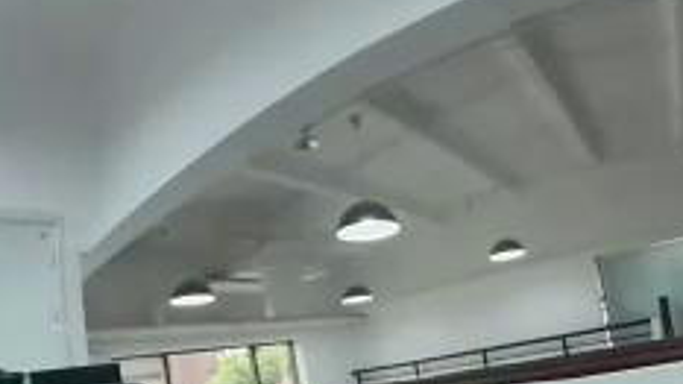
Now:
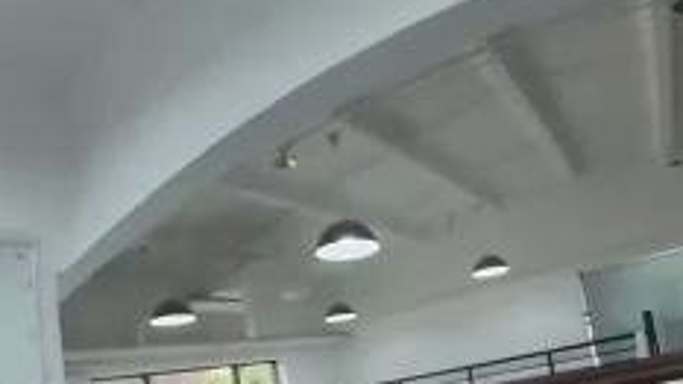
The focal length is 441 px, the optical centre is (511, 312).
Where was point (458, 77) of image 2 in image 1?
[479, 60]
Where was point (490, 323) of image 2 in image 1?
[506, 307]
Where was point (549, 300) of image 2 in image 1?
[565, 285]
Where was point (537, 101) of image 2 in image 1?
[558, 85]
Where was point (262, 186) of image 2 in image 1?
[283, 167]
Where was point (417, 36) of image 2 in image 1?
[448, 19]
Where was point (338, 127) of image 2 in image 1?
[359, 109]
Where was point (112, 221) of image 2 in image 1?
[138, 201]
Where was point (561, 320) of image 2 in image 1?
[576, 306]
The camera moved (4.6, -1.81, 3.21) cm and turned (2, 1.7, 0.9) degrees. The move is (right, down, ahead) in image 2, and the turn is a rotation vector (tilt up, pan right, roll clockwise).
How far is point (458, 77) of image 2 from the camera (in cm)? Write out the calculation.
Match in image 1: (479, 60)
Lens distortion: too large to triangulate
Depth by eye ≈ 364.0 cm
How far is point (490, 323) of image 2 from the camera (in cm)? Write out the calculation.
Match in image 1: (506, 307)
Lens distortion: small
Corrected for the turn = (506, 307) rotated by (-2, -1.7, -0.9) degrees = (493, 323)
Disparity in x = 493 - 490 = 3 px, too small to triangulate
Depth by eye ≈ 608.4 cm
